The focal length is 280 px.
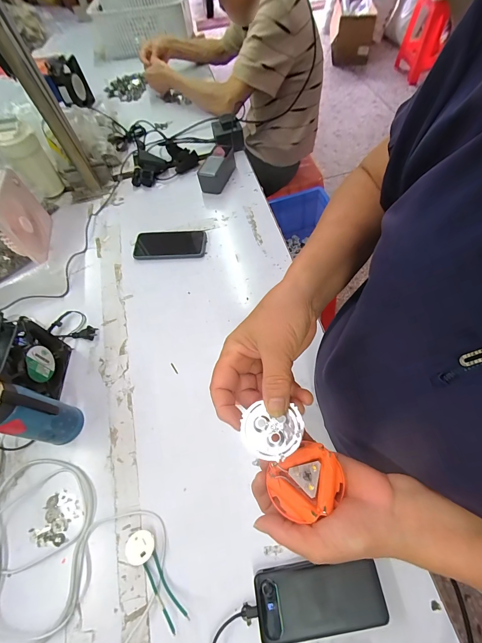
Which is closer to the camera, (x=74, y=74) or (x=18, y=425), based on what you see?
(x=18, y=425)

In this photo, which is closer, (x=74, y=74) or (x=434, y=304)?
(x=434, y=304)

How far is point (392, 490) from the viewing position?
20.2 centimetres

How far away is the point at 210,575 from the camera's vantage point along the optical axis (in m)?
0.36

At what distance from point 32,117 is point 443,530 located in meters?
1.14

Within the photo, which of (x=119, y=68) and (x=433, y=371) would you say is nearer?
(x=433, y=371)

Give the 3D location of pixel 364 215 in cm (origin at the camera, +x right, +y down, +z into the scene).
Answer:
(13.3, -10.9, 30.7)

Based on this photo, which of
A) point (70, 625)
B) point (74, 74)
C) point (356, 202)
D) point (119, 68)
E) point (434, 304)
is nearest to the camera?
point (434, 304)

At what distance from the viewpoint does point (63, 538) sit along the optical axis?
40.9cm

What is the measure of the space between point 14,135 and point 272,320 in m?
0.83

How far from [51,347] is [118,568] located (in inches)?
14.96

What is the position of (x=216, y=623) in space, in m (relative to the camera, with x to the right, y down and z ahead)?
(-0.031, 0.392, 0.326)

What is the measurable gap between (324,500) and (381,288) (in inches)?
6.90

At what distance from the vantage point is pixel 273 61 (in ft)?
3.06

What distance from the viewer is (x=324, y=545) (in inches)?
7.23

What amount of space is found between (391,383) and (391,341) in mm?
36

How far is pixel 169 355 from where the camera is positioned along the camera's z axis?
0.54m

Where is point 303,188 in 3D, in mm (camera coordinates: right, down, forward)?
(284, -564, 1302)

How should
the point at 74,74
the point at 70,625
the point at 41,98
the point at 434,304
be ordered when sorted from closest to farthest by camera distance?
the point at 434,304 → the point at 70,625 → the point at 41,98 → the point at 74,74

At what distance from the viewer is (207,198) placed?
2.569 ft

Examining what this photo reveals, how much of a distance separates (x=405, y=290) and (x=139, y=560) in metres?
0.46

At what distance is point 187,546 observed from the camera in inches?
14.94

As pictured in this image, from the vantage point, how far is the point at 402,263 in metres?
0.21
